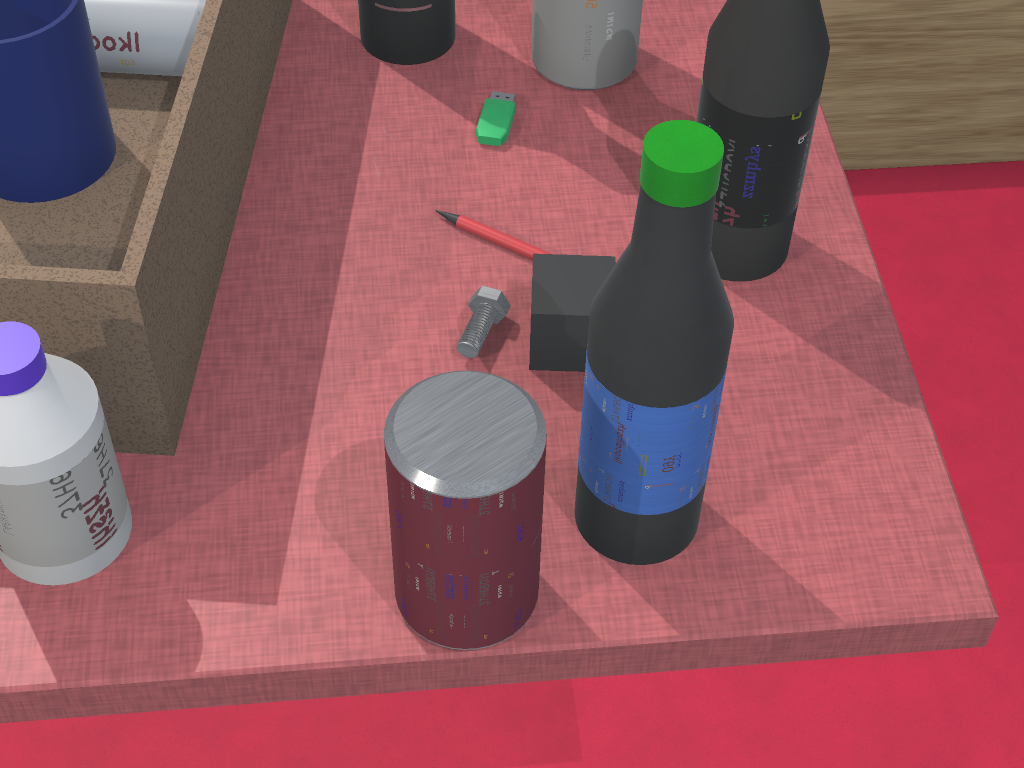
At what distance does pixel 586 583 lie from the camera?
29.17 inches

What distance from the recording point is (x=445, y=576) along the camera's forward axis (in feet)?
2.20

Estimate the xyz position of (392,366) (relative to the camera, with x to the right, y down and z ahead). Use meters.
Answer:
(-0.062, -0.009, 0.826)

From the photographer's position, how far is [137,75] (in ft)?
3.19

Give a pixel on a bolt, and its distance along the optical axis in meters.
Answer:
[482,319], 0.830 meters

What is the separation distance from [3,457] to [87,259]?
0.740ft

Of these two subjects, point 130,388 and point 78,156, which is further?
point 78,156

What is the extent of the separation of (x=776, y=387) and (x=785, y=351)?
26 millimetres

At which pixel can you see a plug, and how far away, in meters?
(496, 119), 0.943 meters

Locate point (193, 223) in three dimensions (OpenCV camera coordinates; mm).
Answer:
(-159, -80, 796)

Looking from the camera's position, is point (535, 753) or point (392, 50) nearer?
point (392, 50)

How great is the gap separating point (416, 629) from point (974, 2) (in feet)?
4.74

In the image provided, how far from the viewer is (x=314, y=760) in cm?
153.1

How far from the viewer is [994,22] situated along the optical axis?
1.93 m

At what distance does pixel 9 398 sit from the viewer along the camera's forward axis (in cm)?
66.2

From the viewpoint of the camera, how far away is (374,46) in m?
0.99

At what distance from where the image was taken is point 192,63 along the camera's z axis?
79.6 cm

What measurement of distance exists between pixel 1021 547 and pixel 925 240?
0.47 m

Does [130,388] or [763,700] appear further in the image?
[763,700]
